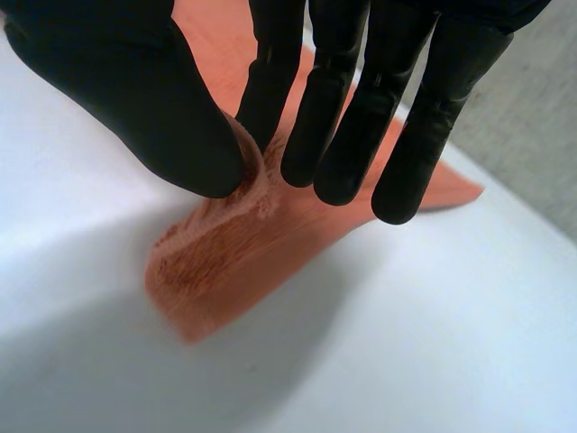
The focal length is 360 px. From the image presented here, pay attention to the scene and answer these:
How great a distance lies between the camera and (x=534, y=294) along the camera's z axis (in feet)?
1.322

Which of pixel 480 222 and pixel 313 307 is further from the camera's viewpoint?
pixel 480 222

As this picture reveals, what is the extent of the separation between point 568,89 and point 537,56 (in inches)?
2.42

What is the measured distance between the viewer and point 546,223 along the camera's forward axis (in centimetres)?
52.7

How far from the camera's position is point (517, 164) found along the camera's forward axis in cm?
53.5

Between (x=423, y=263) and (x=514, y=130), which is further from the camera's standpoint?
(x=514, y=130)

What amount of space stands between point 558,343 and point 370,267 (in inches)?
8.91

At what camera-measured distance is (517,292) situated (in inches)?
15.46

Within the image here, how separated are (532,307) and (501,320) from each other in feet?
0.205

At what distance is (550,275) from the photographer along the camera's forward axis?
43.9 centimetres

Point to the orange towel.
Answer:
(235, 262)

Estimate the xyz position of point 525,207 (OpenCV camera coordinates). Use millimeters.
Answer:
(364, -9, 534)

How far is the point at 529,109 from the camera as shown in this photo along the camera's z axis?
510mm

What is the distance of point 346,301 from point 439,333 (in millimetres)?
94

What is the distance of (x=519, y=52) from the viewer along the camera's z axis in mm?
500

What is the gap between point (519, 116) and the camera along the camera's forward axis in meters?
0.518

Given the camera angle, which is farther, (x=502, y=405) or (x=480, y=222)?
(x=480, y=222)

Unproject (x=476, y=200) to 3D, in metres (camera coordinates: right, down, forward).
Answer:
(0.260, -0.018, 0.481)
